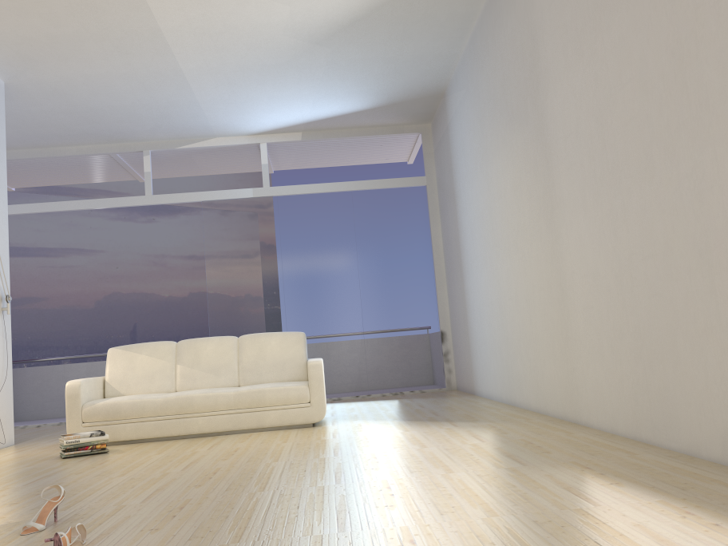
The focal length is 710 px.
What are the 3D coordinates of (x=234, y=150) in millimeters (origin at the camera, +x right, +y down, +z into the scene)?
(-1791, -1692, 9780)

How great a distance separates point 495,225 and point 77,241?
9727mm

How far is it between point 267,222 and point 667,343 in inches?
262

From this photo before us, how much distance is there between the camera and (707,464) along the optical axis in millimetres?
3009

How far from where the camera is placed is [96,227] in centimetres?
1388

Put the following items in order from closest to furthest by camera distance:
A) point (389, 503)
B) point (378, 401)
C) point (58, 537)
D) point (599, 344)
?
point (58, 537) → point (389, 503) → point (599, 344) → point (378, 401)

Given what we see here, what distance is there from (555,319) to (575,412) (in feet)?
2.18

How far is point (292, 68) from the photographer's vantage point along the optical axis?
24.2 feet

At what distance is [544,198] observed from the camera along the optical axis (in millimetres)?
5057

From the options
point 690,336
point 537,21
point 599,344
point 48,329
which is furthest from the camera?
point 48,329

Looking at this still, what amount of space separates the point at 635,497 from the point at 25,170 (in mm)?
9601

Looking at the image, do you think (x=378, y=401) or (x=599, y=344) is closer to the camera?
(x=599, y=344)

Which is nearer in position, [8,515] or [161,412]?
[8,515]

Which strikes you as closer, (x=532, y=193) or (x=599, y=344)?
(x=599, y=344)

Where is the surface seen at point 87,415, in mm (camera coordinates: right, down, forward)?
(-2301, 1185, 5911)

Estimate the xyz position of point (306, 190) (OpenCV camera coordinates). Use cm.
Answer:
(-76, -110, 942)

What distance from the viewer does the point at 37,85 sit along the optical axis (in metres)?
7.28

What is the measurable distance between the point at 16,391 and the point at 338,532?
9.05 meters

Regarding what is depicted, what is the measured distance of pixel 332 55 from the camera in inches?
281

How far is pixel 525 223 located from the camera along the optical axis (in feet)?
18.2

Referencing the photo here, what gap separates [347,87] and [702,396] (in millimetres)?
5842

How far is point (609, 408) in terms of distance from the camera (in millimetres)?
4162

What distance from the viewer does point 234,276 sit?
9.28m
